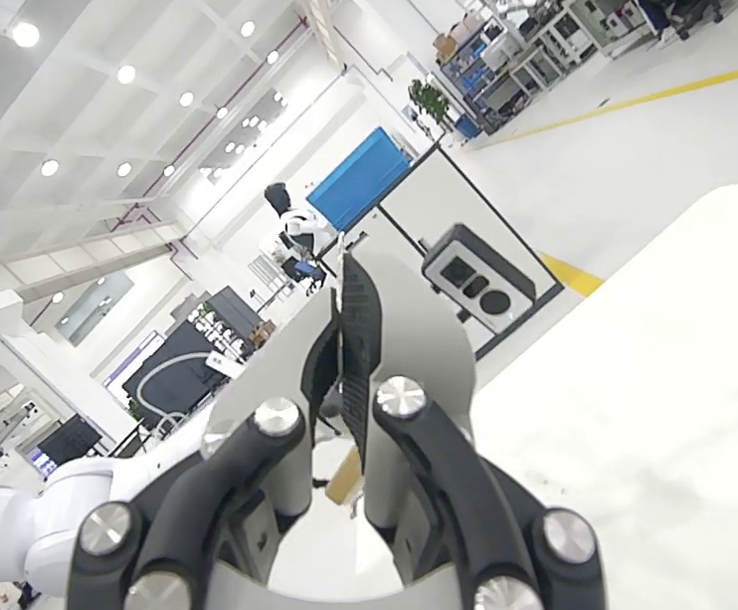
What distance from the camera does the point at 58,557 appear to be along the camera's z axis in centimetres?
43.8

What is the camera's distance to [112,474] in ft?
1.680

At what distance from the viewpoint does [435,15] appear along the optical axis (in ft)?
19.867

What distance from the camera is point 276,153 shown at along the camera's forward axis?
6941 millimetres
